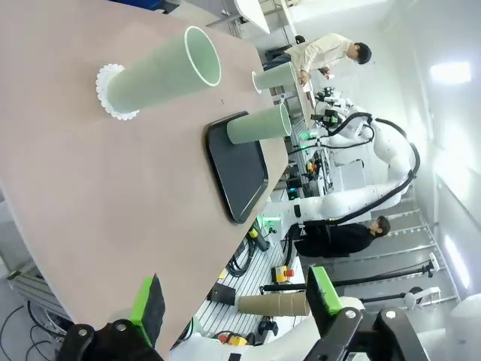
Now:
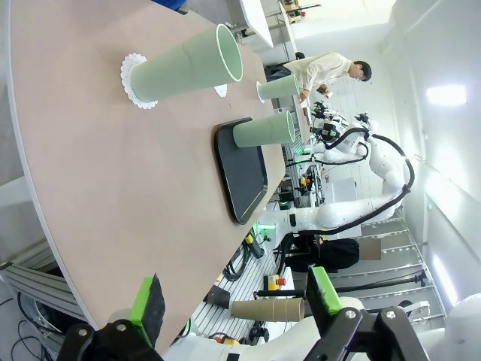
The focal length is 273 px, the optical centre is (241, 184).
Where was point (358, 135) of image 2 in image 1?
[361, 120]
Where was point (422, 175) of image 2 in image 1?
[430, 154]
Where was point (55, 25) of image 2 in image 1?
[23, 50]
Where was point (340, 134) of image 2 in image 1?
[343, 119]
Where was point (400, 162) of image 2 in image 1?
[404, 147]
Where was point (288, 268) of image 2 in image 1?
[296, 258]
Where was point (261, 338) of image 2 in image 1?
[270, 332]
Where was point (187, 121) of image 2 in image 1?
[174, 125]
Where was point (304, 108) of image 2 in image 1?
[307, 92]
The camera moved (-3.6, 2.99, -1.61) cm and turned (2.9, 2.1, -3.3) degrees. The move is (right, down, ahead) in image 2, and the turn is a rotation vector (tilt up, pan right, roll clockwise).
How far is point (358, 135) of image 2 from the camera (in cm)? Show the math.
In image 1: (361, 120)
Lens distortion: too large to triangulate
Depth ~ 127.7 cm
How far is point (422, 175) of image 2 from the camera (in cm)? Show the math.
In image 1: (430, 154)
Lens distortion: too large to triangulate
Depth ~ 400.8 cm
